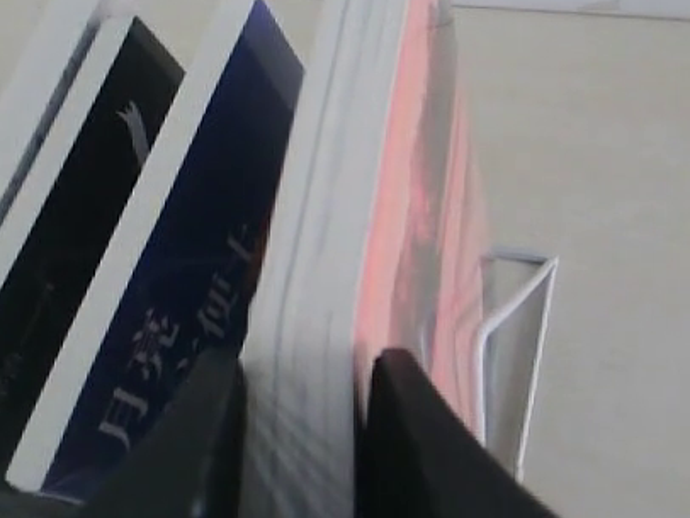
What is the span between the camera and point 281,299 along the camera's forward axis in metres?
0.113

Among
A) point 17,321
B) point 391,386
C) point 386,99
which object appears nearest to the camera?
point 391,386

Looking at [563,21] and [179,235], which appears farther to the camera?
[563,21]

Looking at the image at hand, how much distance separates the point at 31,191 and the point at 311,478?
0.154 meters

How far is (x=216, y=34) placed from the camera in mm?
230

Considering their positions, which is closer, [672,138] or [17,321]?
[17,321]

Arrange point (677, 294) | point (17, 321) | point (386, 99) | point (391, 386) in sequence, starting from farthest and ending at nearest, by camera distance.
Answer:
1. point (677, 294)
2. point (17, 321)
3. point (386, 99)
4. point (391, 386)

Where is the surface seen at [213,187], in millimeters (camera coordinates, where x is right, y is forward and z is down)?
(-37, 232, -20)

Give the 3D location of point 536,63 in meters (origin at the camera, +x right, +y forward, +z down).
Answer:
(0.103, 0.449, -0.105)

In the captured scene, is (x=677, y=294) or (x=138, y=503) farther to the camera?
(x=677, y=294)

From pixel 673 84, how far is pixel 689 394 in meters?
0.156

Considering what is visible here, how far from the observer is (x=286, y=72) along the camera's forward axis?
25.7 centimetres

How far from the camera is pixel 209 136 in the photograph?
0.225m

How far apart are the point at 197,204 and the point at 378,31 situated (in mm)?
104

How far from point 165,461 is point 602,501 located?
31.6 cm

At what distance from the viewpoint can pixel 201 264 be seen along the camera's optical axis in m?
0.233

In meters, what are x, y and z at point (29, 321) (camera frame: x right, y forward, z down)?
(-0.085, 0.224, 0.017)

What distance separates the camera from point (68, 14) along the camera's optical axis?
247mm

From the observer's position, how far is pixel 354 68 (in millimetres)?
132

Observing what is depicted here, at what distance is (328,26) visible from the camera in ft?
0.451

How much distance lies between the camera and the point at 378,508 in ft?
0.262

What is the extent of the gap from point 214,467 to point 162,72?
0.632ft

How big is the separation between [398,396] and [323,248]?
27 millimetres
